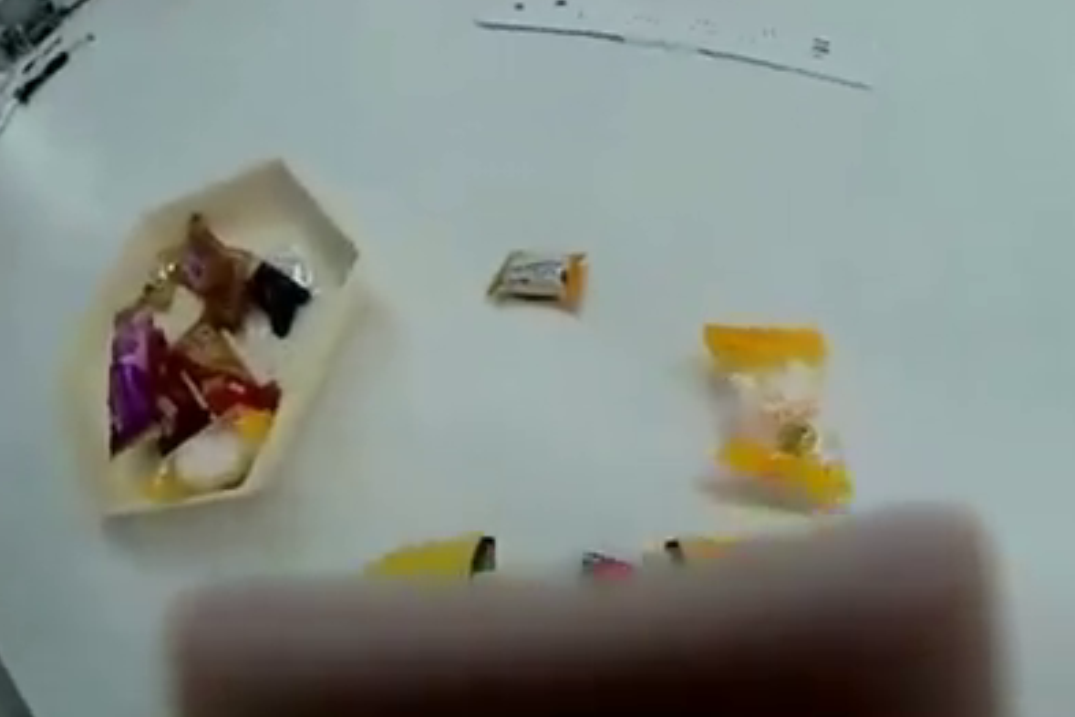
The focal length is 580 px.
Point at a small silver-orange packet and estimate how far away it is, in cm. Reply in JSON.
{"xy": [540, 277], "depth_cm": 24.6}
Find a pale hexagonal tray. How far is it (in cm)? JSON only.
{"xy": [280, 225], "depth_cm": 28.9}
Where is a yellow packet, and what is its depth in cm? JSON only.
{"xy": [775, 417], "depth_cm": 19.1}
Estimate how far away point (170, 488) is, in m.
0.171
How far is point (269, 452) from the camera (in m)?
0.188
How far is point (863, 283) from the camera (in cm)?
23.5
